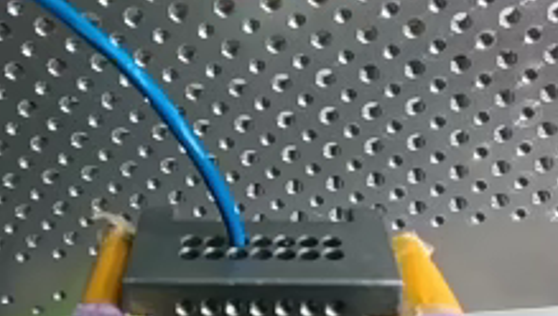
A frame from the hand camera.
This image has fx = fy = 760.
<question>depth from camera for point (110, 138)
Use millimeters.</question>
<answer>367 mm</answer>
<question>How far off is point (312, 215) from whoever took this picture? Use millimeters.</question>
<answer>394 mm</answer>
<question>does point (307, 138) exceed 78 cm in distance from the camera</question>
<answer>No</answer>
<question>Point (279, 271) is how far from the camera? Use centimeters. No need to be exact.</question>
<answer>13 cm</answer>
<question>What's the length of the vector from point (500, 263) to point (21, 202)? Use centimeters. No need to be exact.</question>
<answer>25 cm</answer>
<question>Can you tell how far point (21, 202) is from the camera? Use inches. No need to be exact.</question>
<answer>15 in</answer>
